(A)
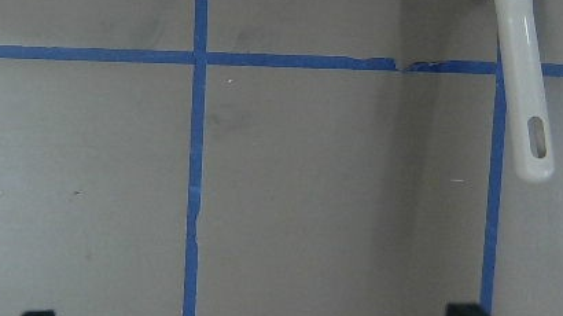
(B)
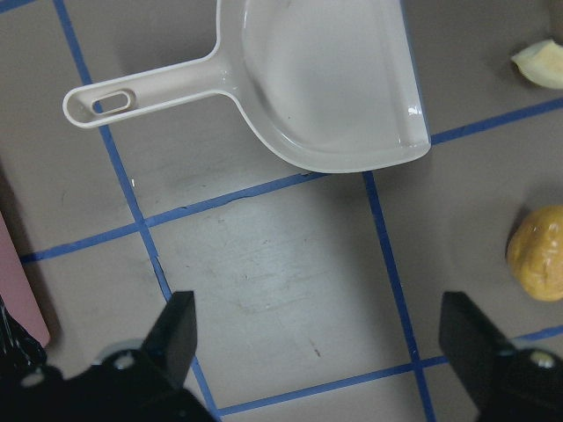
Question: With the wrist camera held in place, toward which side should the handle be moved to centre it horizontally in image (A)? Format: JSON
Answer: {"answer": "left"}

